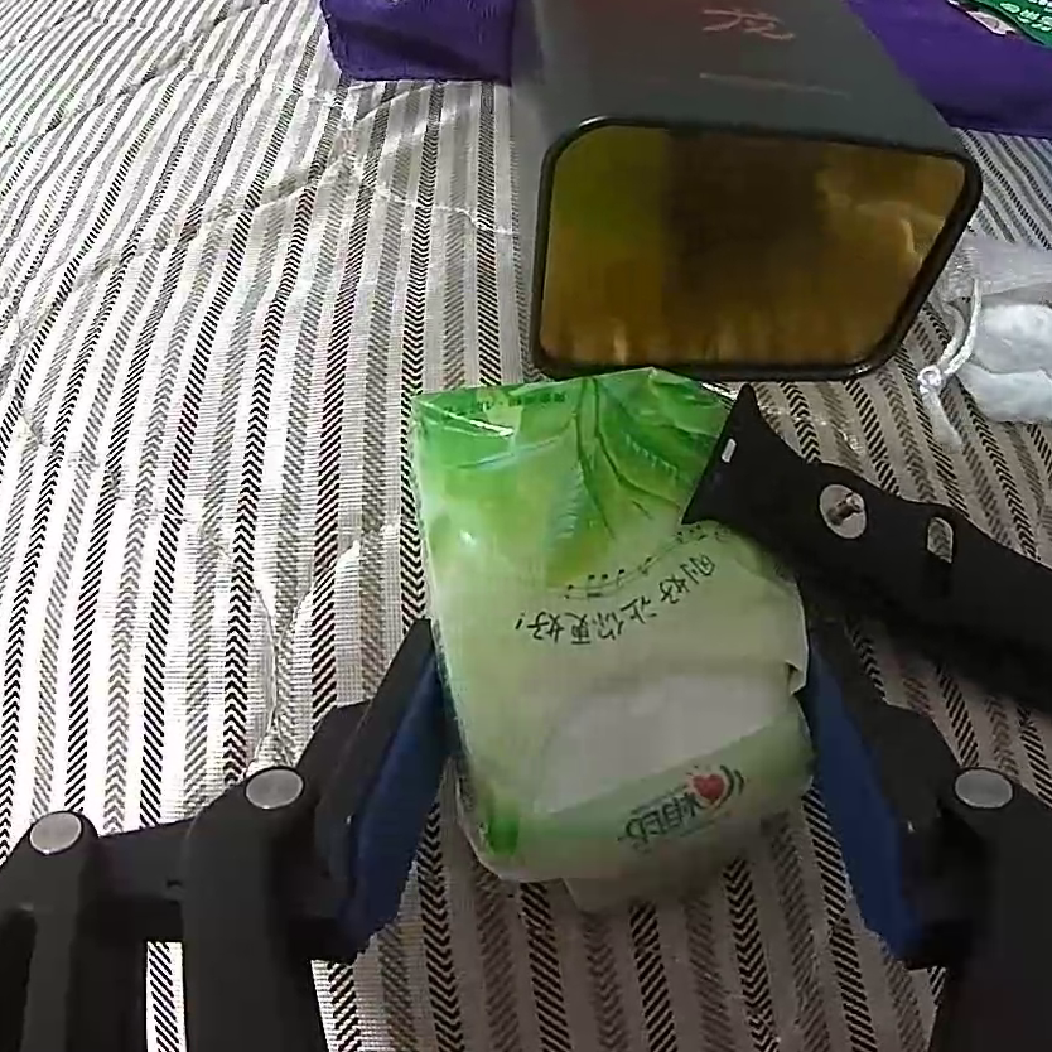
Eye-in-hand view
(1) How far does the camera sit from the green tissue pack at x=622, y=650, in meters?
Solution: 0.103 meters
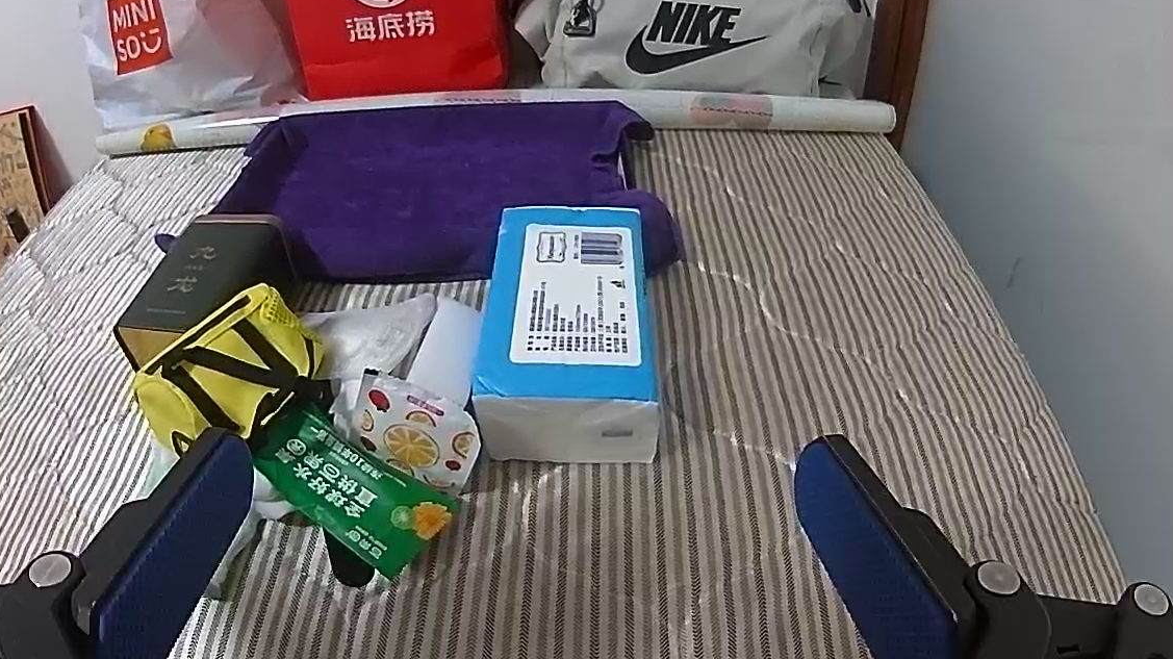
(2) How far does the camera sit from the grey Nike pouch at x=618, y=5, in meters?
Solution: 0.595 meters
